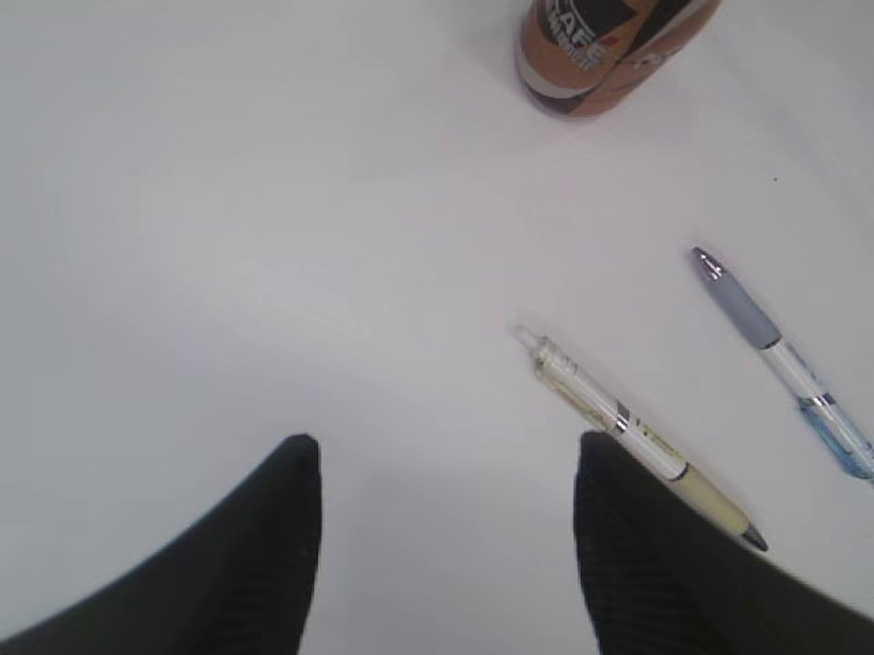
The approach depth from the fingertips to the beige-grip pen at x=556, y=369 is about 158mm.
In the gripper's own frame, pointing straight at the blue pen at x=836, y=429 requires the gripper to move down.
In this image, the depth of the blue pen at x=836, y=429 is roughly 309mm.
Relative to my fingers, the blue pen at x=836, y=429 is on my right.
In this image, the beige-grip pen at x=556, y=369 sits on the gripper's right.
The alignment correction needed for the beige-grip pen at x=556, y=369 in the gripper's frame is 48mm right and 56mm down.
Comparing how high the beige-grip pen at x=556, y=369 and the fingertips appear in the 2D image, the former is higher.
